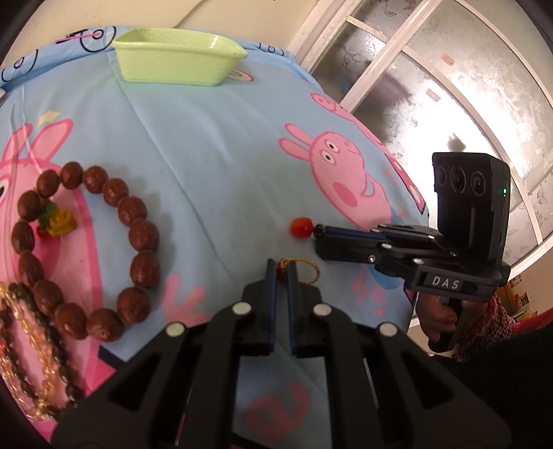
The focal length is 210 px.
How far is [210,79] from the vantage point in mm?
213

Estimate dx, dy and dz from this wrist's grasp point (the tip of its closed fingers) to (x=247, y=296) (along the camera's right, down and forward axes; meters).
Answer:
(-0.014, -0.001, -0.041)

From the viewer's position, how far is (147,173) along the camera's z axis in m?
0.119

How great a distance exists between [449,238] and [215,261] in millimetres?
195

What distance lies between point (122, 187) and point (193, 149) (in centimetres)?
6.9

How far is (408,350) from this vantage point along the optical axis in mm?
52

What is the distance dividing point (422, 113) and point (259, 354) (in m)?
0.605

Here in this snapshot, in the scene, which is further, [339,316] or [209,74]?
[209,74]

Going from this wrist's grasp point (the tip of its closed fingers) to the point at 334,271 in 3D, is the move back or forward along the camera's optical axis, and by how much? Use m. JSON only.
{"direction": "forward", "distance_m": 0.021}

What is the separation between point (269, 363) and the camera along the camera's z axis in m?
0.092

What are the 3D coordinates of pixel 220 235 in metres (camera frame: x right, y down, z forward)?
(-0.035, 0.009, 0.122)

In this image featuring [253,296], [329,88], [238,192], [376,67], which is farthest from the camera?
[329,88]

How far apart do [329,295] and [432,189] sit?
1.802 ft

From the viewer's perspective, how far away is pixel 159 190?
0.117 metres

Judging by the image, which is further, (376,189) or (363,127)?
(363,127)

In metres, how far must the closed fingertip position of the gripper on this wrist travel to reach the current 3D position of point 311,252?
0.032

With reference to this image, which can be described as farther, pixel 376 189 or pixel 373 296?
pixel 376 189

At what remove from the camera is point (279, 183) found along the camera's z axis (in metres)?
0.173

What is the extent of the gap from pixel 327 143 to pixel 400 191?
159 mm

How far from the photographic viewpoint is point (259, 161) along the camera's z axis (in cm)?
17.9

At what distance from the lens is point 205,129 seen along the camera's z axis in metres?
0.170

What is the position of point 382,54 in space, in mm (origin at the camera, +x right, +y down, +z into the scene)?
(267, -425, 377)

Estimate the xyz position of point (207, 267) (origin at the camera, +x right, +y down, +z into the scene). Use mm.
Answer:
(-38, 26, 107)

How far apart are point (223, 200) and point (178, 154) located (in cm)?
5.2

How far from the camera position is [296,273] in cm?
10.7

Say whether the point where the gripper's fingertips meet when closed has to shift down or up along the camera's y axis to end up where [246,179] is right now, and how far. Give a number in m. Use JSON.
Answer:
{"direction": "up", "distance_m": 0.065}

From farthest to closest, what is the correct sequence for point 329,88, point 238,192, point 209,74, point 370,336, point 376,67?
1. point 329,88
2. point 376,67
3. point 209,74
4. point 238,192
5. point 370,336
